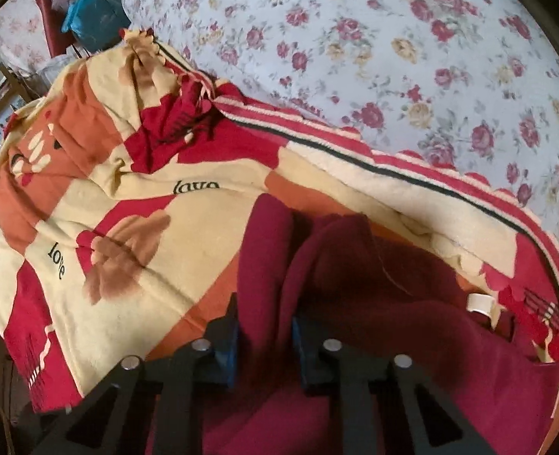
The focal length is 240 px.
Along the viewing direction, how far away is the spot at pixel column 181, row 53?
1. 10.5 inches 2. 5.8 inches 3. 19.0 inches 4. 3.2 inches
1. 10.5 inches

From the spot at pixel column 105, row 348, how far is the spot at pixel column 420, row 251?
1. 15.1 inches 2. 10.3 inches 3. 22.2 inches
2. 10.3 inches

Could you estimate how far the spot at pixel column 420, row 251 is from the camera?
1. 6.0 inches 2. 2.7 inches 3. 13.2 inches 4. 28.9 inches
1. 6.0 inches

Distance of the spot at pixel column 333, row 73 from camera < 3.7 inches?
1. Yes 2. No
2. No

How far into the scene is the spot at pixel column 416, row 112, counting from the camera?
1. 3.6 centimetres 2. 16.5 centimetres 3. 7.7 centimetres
2. 16.5 centimetres

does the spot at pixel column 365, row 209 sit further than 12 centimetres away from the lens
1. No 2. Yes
2. Yes

